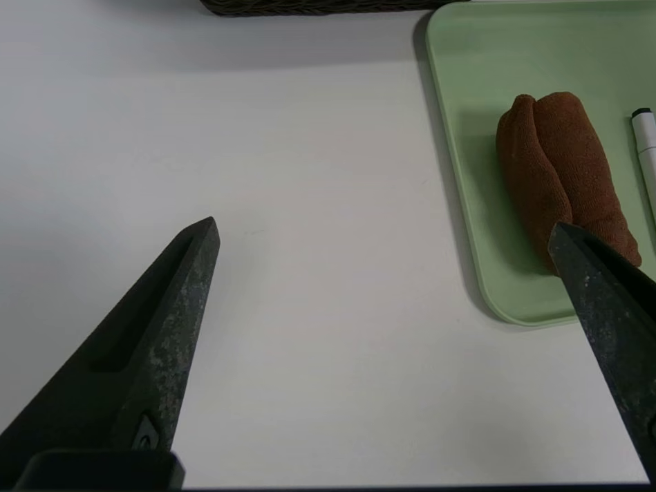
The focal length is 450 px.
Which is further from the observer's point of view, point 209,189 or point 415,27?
point 415,27

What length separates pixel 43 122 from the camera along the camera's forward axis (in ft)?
1.068

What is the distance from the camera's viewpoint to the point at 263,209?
0.320 metres

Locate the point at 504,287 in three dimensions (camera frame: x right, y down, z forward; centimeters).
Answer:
(12.8, 3.0, 31.7)

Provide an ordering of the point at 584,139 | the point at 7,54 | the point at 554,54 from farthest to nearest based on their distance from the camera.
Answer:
the point at 554,54 → the point at 7,54 → the point at 584,139

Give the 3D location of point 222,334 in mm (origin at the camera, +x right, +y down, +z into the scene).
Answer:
(-69, 58, 296)

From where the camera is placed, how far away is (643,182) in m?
0.349

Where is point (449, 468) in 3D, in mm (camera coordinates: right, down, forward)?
(79, 145, 284)

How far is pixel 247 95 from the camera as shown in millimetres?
343

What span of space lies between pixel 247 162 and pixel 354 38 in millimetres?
141

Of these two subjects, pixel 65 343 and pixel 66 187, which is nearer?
pixel 65 343

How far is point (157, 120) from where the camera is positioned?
33.2 centimetres

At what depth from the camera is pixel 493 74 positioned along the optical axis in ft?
1.196

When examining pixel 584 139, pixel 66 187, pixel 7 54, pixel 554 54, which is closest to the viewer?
pixel 584 139

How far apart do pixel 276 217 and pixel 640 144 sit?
0.987ft

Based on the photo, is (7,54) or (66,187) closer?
(66,187)

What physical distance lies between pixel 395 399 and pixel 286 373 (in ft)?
0.242

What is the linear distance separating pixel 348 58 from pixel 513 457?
1.049ft

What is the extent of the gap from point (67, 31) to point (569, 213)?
0.385 m

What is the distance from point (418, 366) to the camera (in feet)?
0.983

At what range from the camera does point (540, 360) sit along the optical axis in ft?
1.007

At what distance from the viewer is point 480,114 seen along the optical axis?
353 millimetres

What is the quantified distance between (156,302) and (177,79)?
30.0 centimetres
